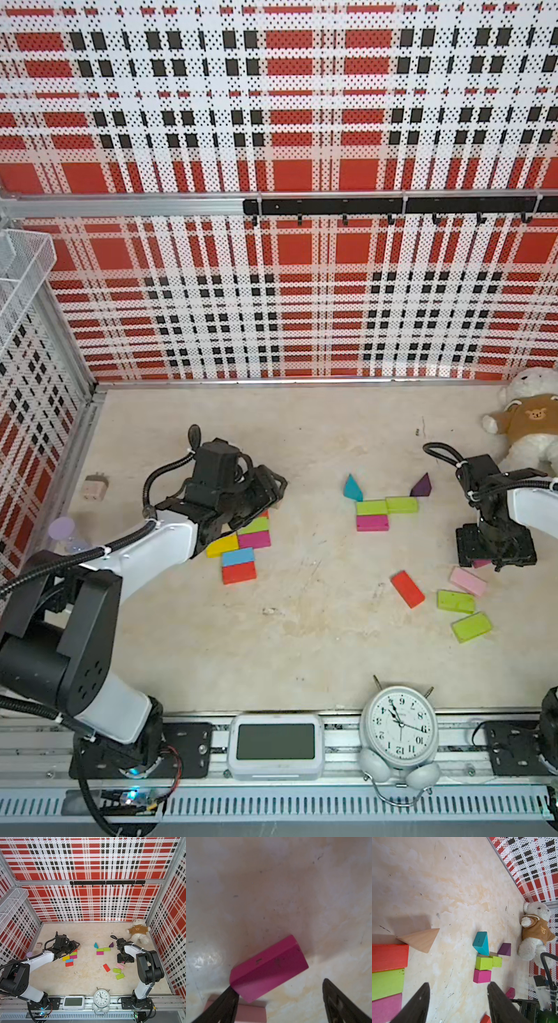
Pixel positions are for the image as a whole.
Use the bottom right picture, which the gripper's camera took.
What's the left-right, up-down, front-back correction to get the jaws on the tan triangle at column 420, row 939 (centimetres)?
left: 5, then up: 1, then forward: 6
